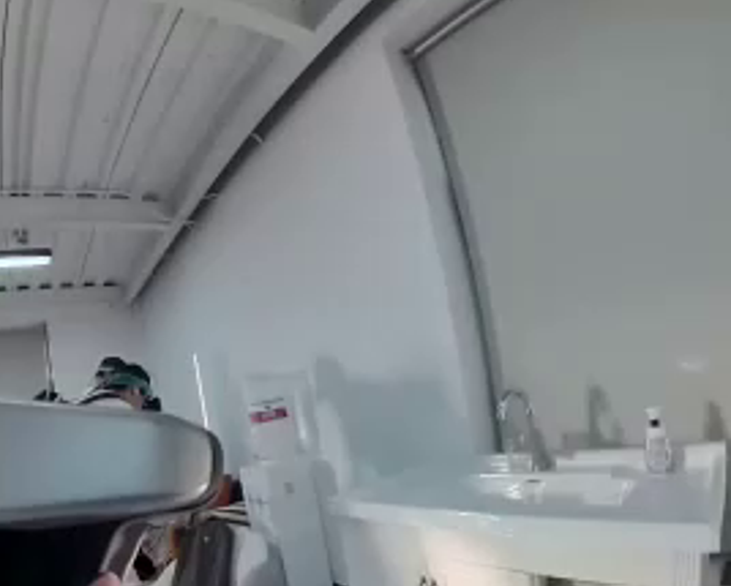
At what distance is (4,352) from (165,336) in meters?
1.748

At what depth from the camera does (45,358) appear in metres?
3.666

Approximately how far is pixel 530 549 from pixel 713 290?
2.883 ft

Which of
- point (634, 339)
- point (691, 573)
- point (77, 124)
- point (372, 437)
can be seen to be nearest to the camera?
point (691, 573)

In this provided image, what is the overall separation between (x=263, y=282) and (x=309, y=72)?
3.991 ft

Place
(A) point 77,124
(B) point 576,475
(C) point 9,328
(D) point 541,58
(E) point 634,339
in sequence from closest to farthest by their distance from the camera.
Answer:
1. (B) point 576,475
2. (E) point 634,339
3. (D) point 541,58
4. (A) point 77,124
5. (C) point 9,328

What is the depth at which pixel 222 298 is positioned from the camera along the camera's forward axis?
2.963 meters

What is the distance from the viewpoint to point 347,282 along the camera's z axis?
1.911 metres

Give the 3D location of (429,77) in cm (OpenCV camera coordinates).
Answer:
(27.5, -94.8, 180.9)

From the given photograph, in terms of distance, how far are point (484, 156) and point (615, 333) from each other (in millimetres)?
810

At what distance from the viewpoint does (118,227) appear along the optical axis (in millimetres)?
3039

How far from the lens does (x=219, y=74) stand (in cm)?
232.1

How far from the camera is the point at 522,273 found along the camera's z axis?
1427 mm

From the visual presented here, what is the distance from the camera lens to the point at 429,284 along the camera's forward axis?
5.110 feet

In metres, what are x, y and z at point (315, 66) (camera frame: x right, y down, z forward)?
(-0.259, -1.238, 2.234)

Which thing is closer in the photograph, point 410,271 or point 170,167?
point 410,271

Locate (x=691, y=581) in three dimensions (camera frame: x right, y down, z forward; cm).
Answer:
(56.7, 44.1, 47.5)

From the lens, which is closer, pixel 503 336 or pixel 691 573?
pixel 691 573

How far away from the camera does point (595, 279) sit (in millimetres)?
1238

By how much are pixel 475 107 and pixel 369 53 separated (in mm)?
618

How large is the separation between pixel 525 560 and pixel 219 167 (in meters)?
2.769

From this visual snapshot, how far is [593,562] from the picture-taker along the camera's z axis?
60.9 centimetres

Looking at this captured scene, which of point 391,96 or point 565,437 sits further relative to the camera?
point 391,96
